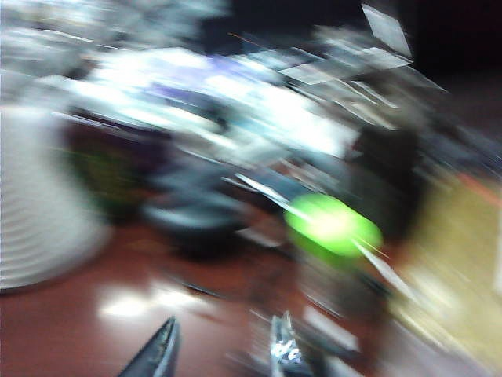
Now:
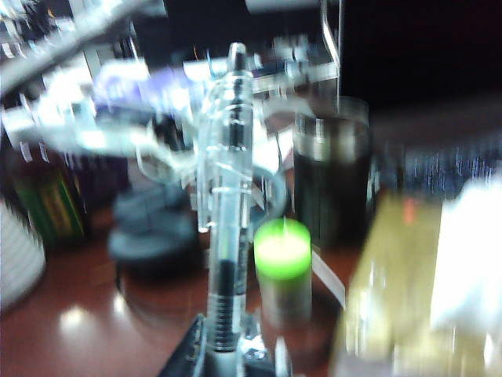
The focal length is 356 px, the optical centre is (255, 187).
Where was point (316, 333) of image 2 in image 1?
[371, 326]
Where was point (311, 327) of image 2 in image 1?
[366, 320]
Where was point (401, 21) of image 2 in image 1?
out of view
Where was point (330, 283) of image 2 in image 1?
[390, 277]
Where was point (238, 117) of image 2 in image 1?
moved
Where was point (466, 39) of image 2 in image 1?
out of view
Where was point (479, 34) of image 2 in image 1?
out of view
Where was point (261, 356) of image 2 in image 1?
on the gripper
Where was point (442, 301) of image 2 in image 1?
out of view
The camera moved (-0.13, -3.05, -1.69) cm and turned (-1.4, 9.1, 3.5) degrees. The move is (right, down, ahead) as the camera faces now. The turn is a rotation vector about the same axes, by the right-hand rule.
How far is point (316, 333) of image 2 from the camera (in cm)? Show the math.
Match in image 1: (371, 326)
Lens distortion: small
Corrected for the turn = (371, 326) rotated by (1.4, -9.1, -3.5) degrees = (318, 306)
Parallax in y = 306 - 333 = -27 px
Pixels from centre = 306 - 187 = 119 px
Depth = (focal length * move down - pixels from centre * move ahead) / parallax = (356 * (-3.05) - 119 * (-1.69)) / (-27) = (-1085.8 - (-201.11)) / (-27) = -884.69 / (-27) = 32.8 cm
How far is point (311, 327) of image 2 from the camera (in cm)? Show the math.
Match in image 1: (366, 320)
Lens distortion: small
Corrected for the turn = (366, 320) rotated by (1.4, -9.1, -3.5) degrees = (313, 300)
Parallax in y = 300 - 327 = -27 px
Pixels from centre = 300 - 187 = 113 px
Depth = (focal length * move down - pixels from centre * move ahead) / parallax = (356 * (-3.05) - 113 * (-1.69)) / (-27) = (-1085.8 - (-190.97)) / (-27) = -894.83 / (-27) = 33.1 cm
